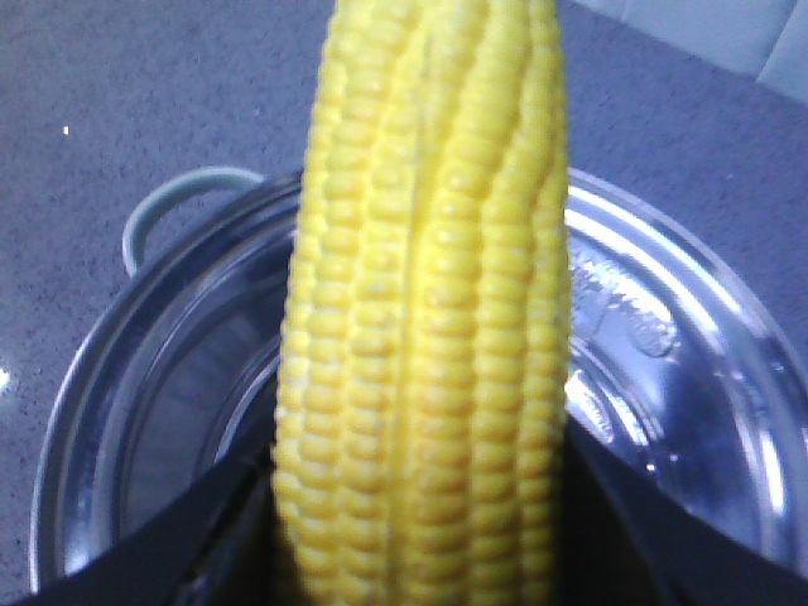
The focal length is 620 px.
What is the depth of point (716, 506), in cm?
20.3
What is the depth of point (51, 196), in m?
0.419
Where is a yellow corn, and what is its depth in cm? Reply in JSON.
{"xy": [422, 378], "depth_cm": 8.2}
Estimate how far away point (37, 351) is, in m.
0.358
